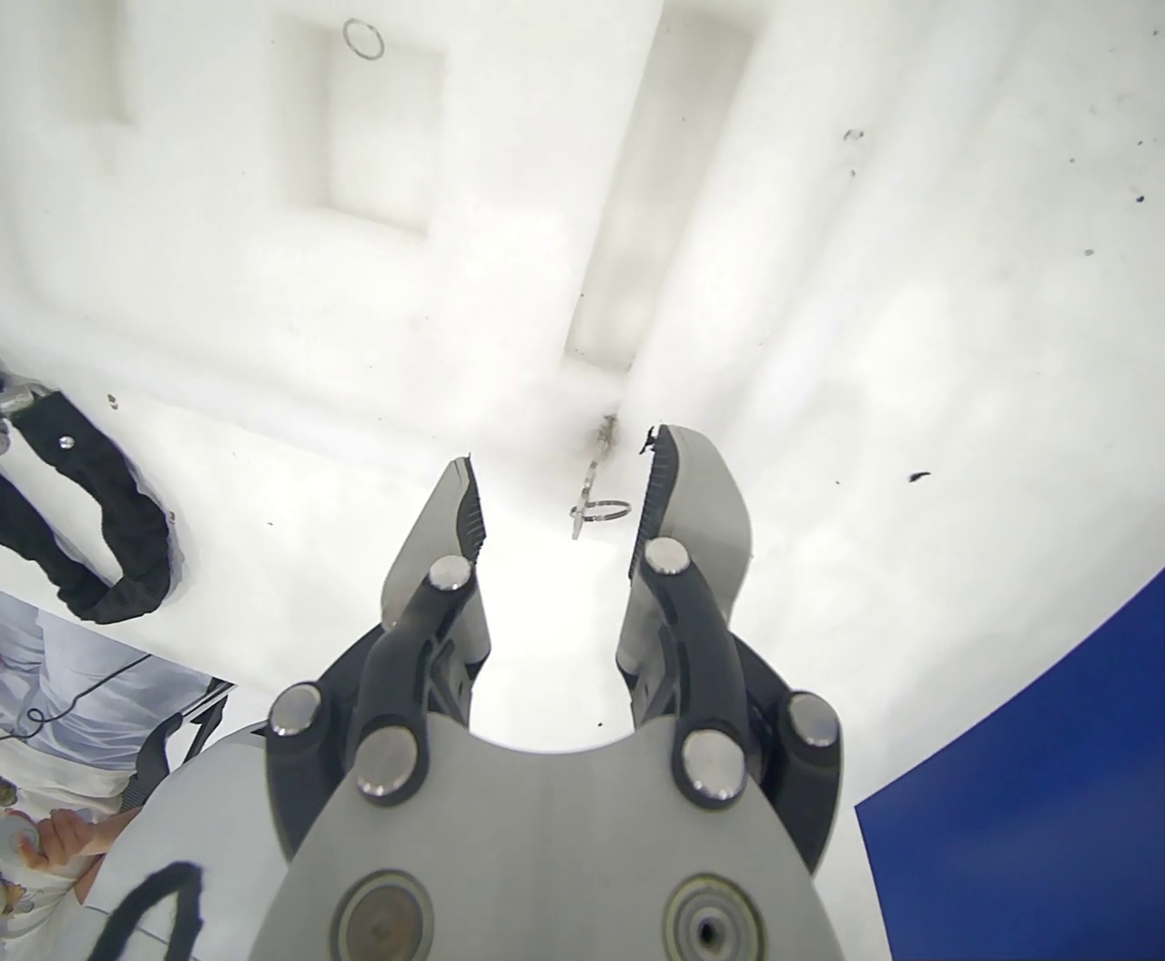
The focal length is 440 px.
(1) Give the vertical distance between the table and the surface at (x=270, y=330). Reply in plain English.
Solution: Its height is 3.0 centimetres.
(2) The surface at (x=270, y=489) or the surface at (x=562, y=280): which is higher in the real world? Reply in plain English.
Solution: It's the surface at (x=562, y=280).
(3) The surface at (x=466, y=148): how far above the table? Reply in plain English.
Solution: It's 2.9 centimetres up.
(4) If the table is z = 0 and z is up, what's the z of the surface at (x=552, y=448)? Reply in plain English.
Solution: It's 2.6 centimetres up.
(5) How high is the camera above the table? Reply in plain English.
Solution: It's 16.7 centimetres up.
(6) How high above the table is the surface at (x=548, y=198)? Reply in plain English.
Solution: It's 2.9 centimetres up.
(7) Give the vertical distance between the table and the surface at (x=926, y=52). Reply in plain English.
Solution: Its height is 2.6 centimetres.
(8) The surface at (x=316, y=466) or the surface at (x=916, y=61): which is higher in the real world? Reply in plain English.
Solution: It's the surface at (x=916, y=61).
